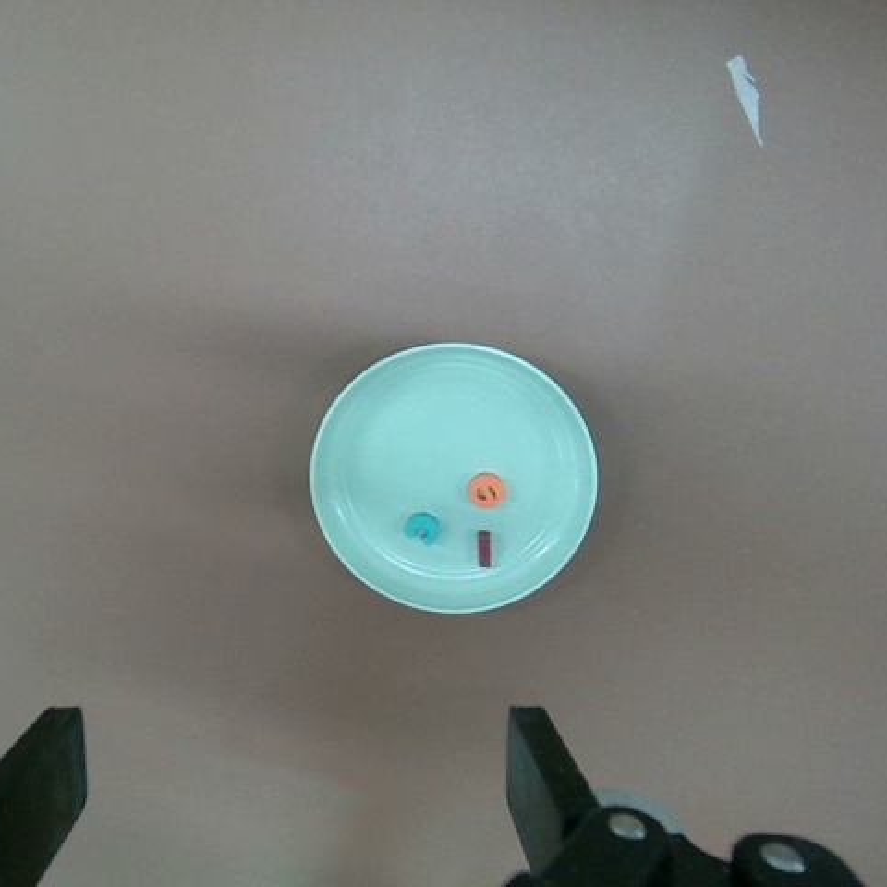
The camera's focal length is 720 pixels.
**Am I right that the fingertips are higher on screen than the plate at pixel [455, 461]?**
no

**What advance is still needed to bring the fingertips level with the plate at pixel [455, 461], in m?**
0.349

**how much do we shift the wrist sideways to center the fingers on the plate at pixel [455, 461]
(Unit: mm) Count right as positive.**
89

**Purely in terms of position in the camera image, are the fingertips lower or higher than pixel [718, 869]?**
higher

